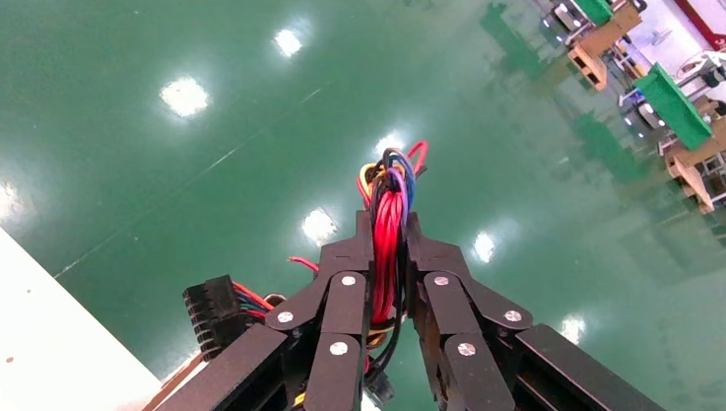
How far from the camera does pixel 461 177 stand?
1.709m

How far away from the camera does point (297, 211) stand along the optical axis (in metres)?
1.246

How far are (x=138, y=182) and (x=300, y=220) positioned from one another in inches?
16.88

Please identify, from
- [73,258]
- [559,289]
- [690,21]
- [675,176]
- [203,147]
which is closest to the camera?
[73,258]

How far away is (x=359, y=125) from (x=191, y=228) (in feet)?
2.436

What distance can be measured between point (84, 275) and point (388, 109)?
1187mm

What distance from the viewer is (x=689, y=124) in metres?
3.112

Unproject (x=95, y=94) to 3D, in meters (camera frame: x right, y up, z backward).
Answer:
(-0.685, 0.284, -1.092)

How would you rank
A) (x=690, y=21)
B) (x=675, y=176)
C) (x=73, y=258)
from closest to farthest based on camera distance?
(x=73, y=258) < (x=675, y=176) < (x=690, y=21)

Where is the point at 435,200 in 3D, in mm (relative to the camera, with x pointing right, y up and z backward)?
(263, 17, -1562)

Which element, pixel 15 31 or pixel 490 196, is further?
pixel 490 196

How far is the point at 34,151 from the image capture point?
3.115 ft

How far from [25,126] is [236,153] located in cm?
48.6

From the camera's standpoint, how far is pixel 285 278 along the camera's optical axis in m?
1.117

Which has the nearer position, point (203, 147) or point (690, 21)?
point (203, 147)

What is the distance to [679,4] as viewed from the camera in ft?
13.078

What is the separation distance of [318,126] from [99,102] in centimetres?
63.9

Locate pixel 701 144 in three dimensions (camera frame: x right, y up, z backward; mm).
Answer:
(2464, 443, -3133)

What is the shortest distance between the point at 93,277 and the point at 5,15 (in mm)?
729

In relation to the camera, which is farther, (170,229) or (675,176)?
(675,176)

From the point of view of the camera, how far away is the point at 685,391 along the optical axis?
1.811 metres

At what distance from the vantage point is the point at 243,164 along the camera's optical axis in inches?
48.30

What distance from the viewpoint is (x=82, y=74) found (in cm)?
110.2
